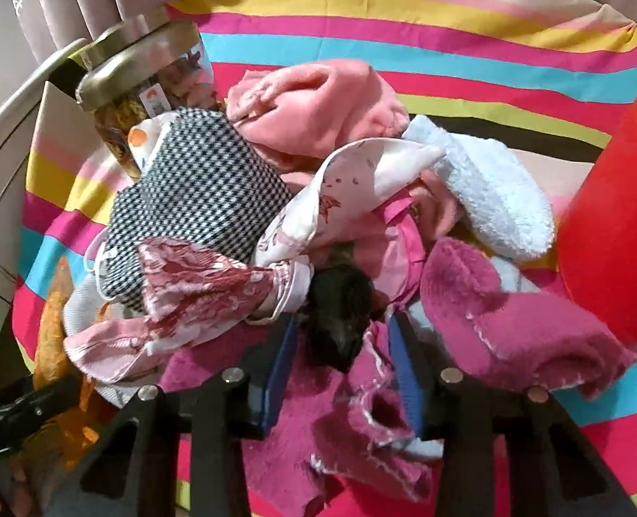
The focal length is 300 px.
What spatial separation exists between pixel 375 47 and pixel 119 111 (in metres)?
0.35

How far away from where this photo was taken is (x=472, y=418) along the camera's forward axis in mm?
56

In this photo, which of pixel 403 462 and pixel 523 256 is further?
pixel 523 256

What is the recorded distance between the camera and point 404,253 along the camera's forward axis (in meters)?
0.14

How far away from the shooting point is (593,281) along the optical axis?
0.360 feet

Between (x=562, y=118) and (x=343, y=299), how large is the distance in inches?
14.02

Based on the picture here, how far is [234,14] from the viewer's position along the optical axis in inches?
13.97

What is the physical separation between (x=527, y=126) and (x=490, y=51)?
6.85 inches

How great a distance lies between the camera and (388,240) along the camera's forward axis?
0.14 m

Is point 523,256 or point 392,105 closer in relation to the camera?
point 523,256

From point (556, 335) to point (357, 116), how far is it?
0.15m

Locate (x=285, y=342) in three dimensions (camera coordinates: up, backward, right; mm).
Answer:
(-28, -97, -11)

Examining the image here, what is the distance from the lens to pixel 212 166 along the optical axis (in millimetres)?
136

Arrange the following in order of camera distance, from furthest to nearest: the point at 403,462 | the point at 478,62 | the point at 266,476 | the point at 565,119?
1. the point at 478,62
2. the point at 565,119
3. the point at 266,476
4. the point at 403,462

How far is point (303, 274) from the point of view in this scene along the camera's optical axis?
0.14 meters

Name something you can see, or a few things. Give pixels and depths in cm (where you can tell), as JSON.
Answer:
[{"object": "white fluffy sock", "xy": [489, 188], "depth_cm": 12.1}, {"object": "checked mask", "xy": [195, 193], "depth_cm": 13.9}, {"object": "glass jar", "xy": [143, 86]}, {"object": "pink fleece", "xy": [320, 102], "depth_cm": 14.8}]

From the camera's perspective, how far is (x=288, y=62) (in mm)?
368

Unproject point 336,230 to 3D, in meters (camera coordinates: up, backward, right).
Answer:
(0.013, -0.136, 0.008)
